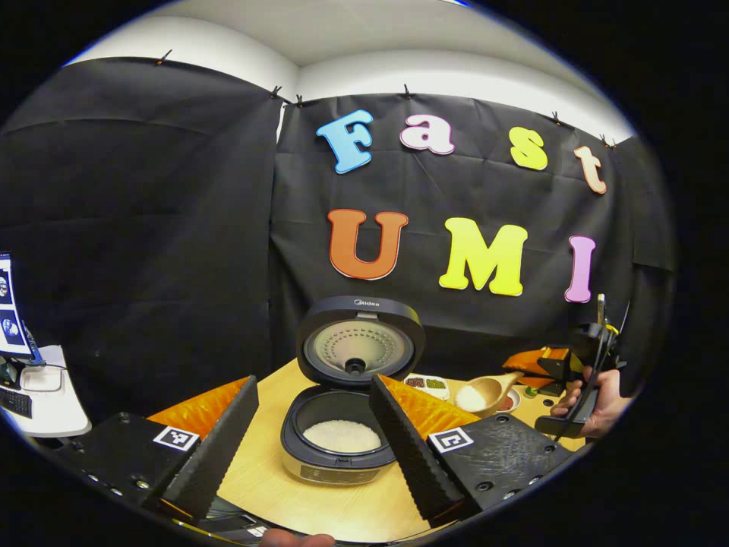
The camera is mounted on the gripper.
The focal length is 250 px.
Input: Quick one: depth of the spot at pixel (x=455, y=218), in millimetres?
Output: ~836 millimetres.
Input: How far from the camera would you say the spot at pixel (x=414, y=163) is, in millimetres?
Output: ~857 millimetres.
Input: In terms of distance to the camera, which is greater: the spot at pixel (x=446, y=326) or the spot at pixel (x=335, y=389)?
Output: The spot at pixel (x=446, y=326).
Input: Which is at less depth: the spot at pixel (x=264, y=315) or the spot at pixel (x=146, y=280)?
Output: The spot at pixel (x=146, y=280).
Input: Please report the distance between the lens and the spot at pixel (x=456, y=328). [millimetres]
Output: ~827 millimetres.
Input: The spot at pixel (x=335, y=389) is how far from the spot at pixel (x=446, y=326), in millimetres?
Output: ~540 millimetres.
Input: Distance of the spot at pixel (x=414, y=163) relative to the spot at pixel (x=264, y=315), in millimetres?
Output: ~941 millimetres.
